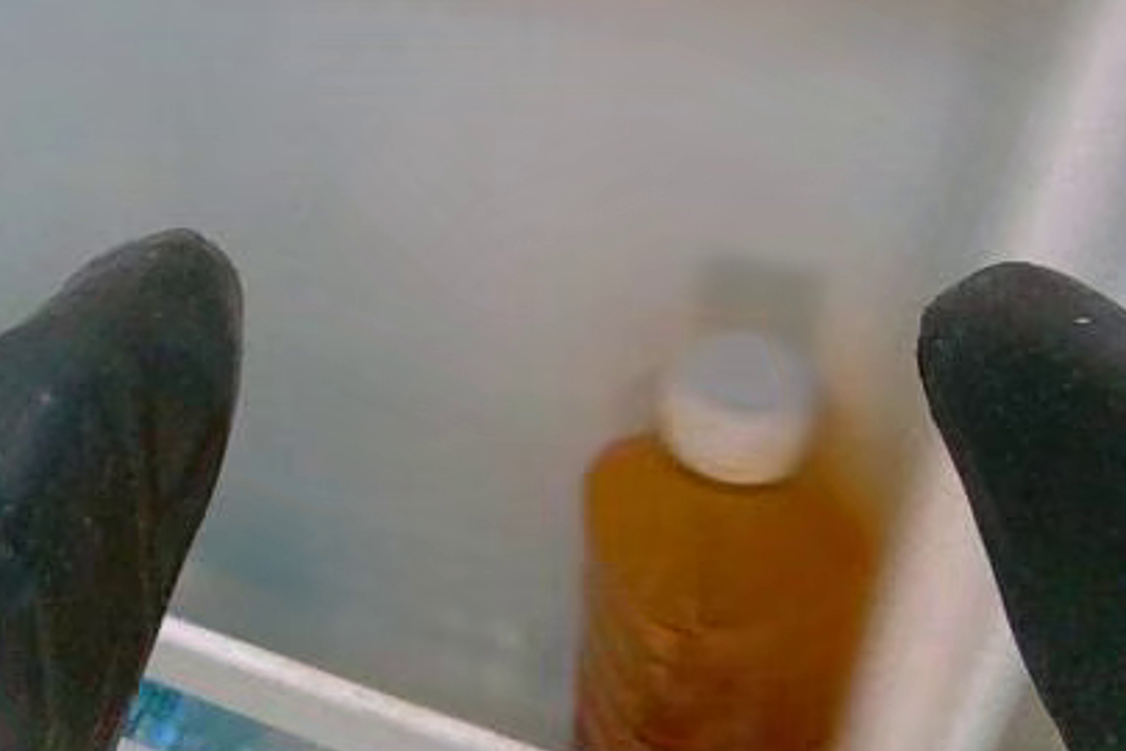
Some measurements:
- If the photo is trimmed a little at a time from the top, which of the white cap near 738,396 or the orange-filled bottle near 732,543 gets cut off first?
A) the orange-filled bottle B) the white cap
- B)
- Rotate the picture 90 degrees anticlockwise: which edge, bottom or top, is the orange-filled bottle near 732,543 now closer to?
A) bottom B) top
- B)
